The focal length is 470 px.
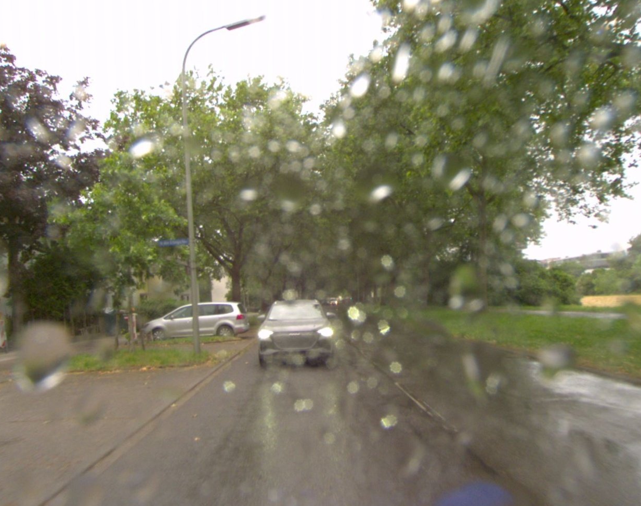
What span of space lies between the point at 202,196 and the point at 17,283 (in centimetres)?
985

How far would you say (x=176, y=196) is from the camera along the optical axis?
85.1 feet

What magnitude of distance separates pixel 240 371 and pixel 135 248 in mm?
4163

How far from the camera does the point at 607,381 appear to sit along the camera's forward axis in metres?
8.57

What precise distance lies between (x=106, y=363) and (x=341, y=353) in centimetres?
673

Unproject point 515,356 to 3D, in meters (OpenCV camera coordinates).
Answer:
(5.14, 2.76, 12.45)

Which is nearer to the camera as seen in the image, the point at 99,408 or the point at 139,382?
the point at 99,408

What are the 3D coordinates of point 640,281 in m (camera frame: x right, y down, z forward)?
(53.38, 5.09, 80.66)

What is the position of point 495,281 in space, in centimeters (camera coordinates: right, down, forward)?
(1793, 306, 4930)

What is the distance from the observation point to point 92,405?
796cm

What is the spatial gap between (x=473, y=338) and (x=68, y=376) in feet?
41.6

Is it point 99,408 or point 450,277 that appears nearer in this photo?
point 99,408

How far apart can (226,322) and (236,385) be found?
36.6 ft

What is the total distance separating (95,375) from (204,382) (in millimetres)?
3359

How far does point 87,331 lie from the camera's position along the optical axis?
919 inches

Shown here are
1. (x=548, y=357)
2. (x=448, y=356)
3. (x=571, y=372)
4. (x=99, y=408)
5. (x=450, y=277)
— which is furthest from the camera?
(x=450, y=277)

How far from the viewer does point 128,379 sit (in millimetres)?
10692

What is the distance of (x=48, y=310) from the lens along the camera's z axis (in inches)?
796

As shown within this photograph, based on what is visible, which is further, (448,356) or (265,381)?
(448,356)

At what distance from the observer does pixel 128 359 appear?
41.2 feet

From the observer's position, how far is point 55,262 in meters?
21.6

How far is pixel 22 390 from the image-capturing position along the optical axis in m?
9.80

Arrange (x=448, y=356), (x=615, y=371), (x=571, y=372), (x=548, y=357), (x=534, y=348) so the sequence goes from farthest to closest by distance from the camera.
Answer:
1. (x=448, y=356)
2. (x=534, y=348)
3. (x=548, y=357)
4. (x=571, y=372)
5. (x=615, y=371)
